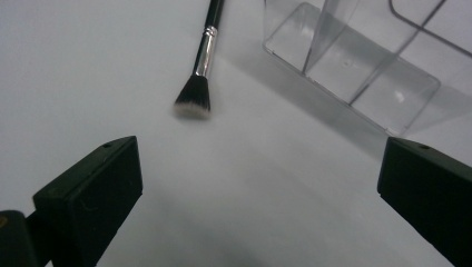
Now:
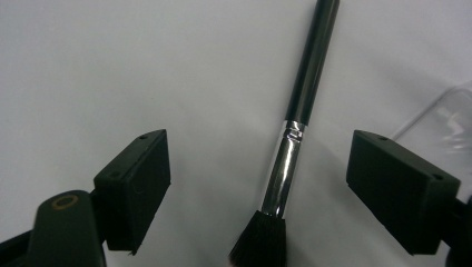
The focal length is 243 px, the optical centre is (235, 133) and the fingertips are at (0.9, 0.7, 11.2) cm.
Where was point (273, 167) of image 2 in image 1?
[200, 50]
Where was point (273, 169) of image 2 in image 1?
[199, 51]
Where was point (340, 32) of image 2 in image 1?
out of view
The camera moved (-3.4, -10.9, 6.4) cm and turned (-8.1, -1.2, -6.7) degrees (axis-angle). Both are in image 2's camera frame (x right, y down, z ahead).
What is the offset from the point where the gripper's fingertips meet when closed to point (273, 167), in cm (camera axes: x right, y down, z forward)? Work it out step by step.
In image 1: (200, 50)
Lens distortion: small
With the camera's turn undone = (200, 50) rotated by (8.1, 1.2, 6.7) degrees = (216, 6)
Shift in y = 6 - 167 = -161 px
Pixels from centre = 6 - 133 = -127 px
Depth = (focal length × move down - pixels from centre × move ahead) / shift = (243 × (-10.9) - (-127) × 6.4) / (-161) = (-2648.7 - (-812.8)) / (-161) = -1835.9 / (-161) = 11.4 cm
Right of the camera = (x - centre x) × depth / focal length = (273 - 235) × 11.4 / 243 = 1.8 cm
Down from the camera = (y - centre y) × depth / focal length = (167 - 133) × 11.4 / 243 = 1.6 cm
From the fingertips = (right, down, depth) - fingertips = (1.8, 1.6, 11.4) - (0.9, 0.7, 11.2) = (0.9, 0.9, 0.2) cm
Between the fingers? yes
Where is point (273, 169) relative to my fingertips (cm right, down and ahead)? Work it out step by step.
In image 1: (199, 51)
Lens distortion: small
With the camera's turn undone = (199, 51) rotated by (8.1, 1.2, 6.7) degrees = (215, 7)
Shift in y = 7 - 169 = -162 px
Pixels from centre = 7 - 133 = -126 px
Depth = (focal length × move down - pixels from centre × move ahead) / shift = (243 × (-10.9) - (-126) × 6.4) / (-162) = (-2648.7 - (-806.4)) / (-162) = -1842.3 / (-162) = 11.4 cm
Right of the camera = (x - centre x) × depth / focal length = (273 - 235) × 11.4 / 243 = 1.8 cm
Down from the camera = (y - centre y) × depth / focal length = (169 - 133) × 11.4 / 243 = 1.7 cm
From the fingertips = (right, down, depth) - fingertips = (1.8, 1.7, 11.4) - (0.9, 0.7, 11.2) = (0.9, 1.0, 0.2) cm
Between the fingers? maybe
